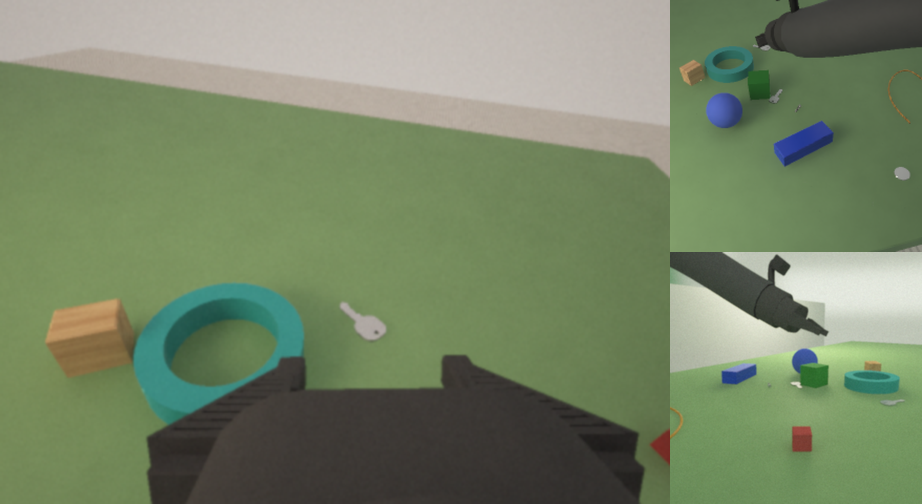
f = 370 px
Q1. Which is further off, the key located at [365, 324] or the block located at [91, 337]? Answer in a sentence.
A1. Of the two, the key located at [365, 324] and the block located at [91, 337], the farther is the key.

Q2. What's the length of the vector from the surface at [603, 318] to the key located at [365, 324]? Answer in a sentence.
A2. The actual distance between the surface at [603, 318] and the key located at [365, 324] is close to 21.7cm.

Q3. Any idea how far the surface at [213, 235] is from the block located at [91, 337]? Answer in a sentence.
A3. The surface at [213, 235] and the block located at [91, 337] sit about 17.1cm from each other.

